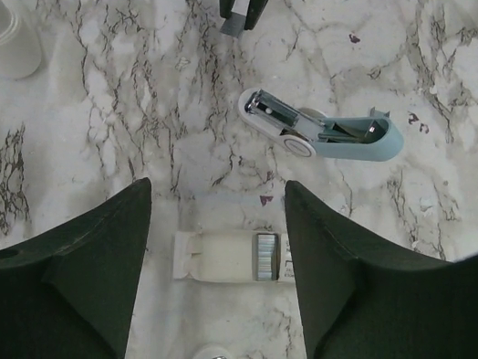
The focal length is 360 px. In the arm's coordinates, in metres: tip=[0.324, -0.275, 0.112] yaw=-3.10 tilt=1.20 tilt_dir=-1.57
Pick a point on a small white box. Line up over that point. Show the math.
Small white box: pixel (231, 256)
Going straight down, the gripper lands at: (209, 217)
Gap right in the picture ≈ 0.015 m
Gap up in the picture ≈ -0.025 m
Picture right, in the arm's axes = (cos(yaw), sin(yaw)) = (cos(-3.10), sin(-3.10)) = (-0.999, -0.042)
Picture up, in the arm's axes = (-sin(yaw), cos(yaw)) = (0.042, -0.999)
Move = gap right × picture right + gap up × picture up = 0.015 × (-0.999, -0.042) + (-0.025) × (0.042, -0.999) = (-0.016, 0.024) m
Goal = tip + move = (0.324, -0.275) + (-0.016, 0.024) = (0.308, -0.251) m
Length of the move = √((-0.016)² + 0.024²) = 0.029 m
Lined up already (within 0.02 m)? 0.029 ≥ 0.02, so no
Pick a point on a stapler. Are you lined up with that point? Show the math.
Stapler: pixel (317, 129)
Going straight down, the gripper lands at: (209, 217)
Gap right in the picture ≈ 0.072 m
Gap up in the picture ≈ 0.057 m
Picture right, in the arm's axes = (cos(yaw), sin(yaw)) = (cos(-3.10), sin(-3.10)) = (-0.999, -0.042)
Picture up, in the arm's axes = (-sin(yaw), cos(yaw)) = (0.042, -0.999)
Move = gap right × picture right + gap up × picture up = 0.072 × (-0.999, -0.042) + 0.057 × (0.042, -0.999) = (-0.070, -0.060) m
Goal = tip + move = (0.324, -0.275) + (-0.070, -0.060) = (0.254, -0.335) m
Length of the move = √((-0.070)² + (-0.060)²) = 0.092 m
Lined up (within 0.02 m)? 0.092 ≥ 0.02, so no
